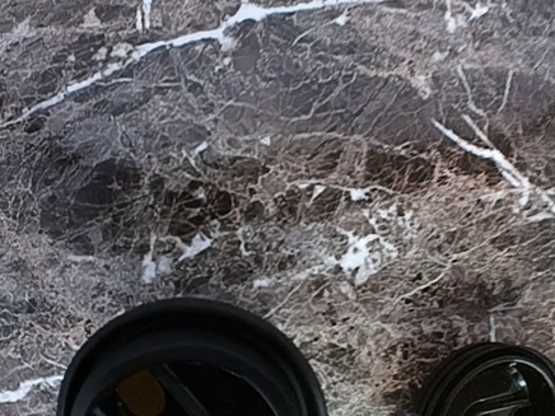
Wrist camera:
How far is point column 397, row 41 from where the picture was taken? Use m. About 0.261 m
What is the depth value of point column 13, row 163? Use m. About 0.238 m
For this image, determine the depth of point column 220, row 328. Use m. About 0.120 m
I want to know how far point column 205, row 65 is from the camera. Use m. About 0.251 m
